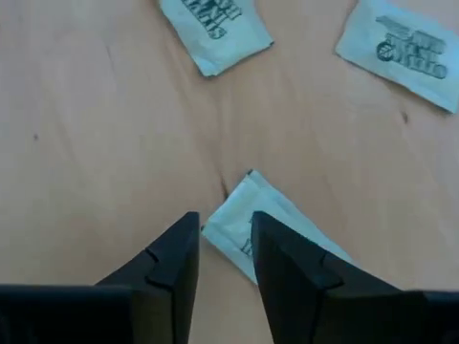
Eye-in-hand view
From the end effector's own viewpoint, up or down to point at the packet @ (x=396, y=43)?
up
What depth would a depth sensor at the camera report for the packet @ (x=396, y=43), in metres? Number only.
0.137
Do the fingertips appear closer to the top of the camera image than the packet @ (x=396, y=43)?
no
